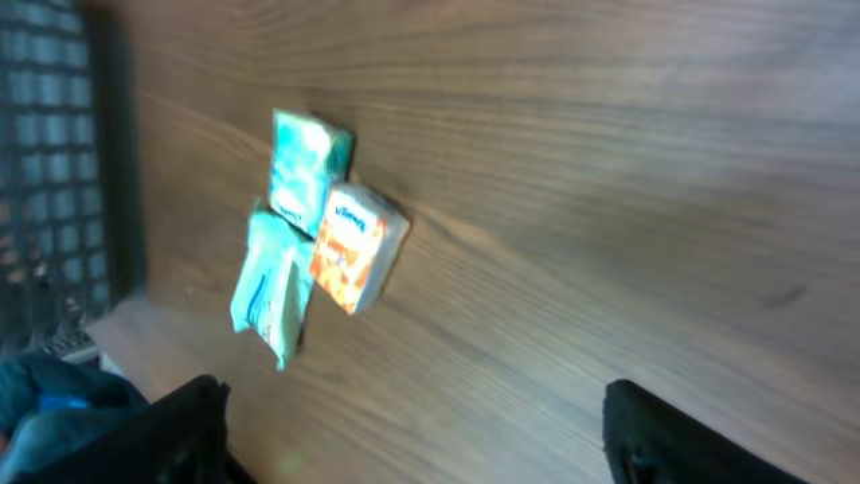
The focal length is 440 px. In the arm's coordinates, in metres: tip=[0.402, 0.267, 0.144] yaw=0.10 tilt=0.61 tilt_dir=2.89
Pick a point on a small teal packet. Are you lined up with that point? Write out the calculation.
Small teal packet: pixel (312, 145)
Going straight down, the gripper lands at: (593, 252)
Gap right in the image ≈ -0.172 m
Gap up in the image ≈ 0.050 m
Image right, in the arm's axes = (cos(yaw), sin(yaw)) = (cos(0.10), sin(0.10)) = (0.995, 0.100)
Image up, in the arm's axes = (-sin(yaw), cos(yaw)) = (-0.100, 0.995)
Move = gap right × image right + gap up × image up = -0.172 × (0.995, 0.100) + 0.050 × (-0.100, 0.995) = (-0.176, 0.033) m
Goal = tip + move = (0.402, 0.267) + (-0.176, 0.033) = (0.226, 0.300) m
Length of the move = √((-0.176)² + 0.033²) = 0.179 m
Lined up (within 0.02 m)? 0.179 ≥ 0.02, so no
